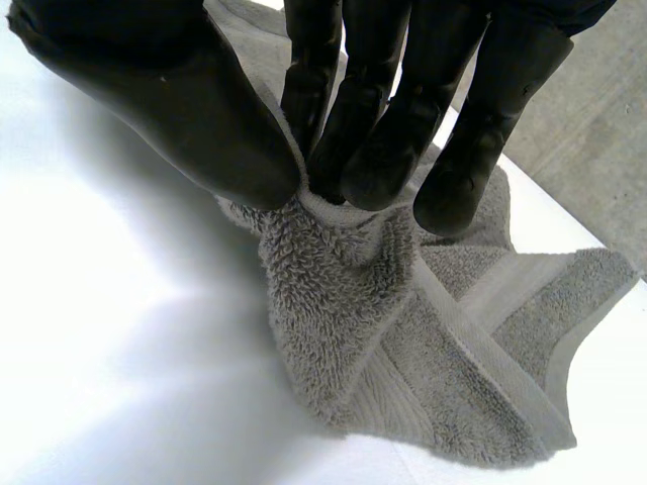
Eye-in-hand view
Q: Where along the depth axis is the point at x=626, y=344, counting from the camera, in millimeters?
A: 396
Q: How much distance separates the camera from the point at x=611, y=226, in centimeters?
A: 56.4
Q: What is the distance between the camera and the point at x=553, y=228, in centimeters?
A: 52.4
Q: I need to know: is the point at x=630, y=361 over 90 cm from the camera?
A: No.
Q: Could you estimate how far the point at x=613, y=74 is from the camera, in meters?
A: 0.546
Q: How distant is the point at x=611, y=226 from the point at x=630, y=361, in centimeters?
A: 25.7
